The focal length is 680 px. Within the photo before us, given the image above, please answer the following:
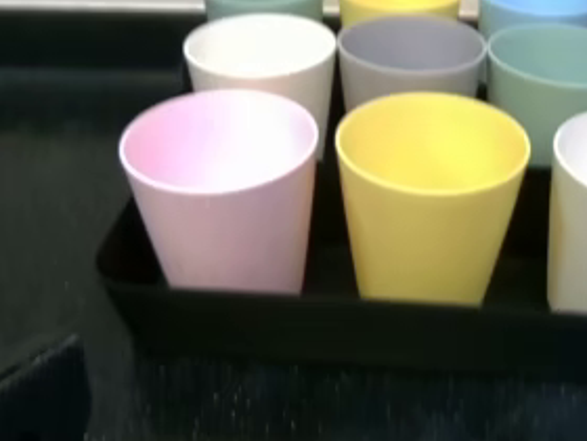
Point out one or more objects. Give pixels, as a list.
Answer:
- blue cup [539,1]

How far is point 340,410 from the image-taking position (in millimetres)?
273

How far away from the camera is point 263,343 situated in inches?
11.22

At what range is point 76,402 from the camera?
0.102 m

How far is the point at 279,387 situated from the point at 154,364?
55 millimetres

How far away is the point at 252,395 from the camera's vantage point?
28.2 centimetres

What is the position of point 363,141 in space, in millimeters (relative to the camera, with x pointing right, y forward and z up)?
(30, 279, 33)

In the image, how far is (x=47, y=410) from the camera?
9.3cm

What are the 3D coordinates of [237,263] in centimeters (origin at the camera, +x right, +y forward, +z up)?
(-2.0, 26.4, -1.6)

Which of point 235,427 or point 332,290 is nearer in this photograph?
point 235,427

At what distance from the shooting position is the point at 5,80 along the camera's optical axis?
1.657 feet

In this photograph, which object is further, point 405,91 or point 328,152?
point 328,152

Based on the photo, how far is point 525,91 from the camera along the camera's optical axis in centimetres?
31.1

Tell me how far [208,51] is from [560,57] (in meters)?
0.192

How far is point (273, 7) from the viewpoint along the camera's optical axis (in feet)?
1.342
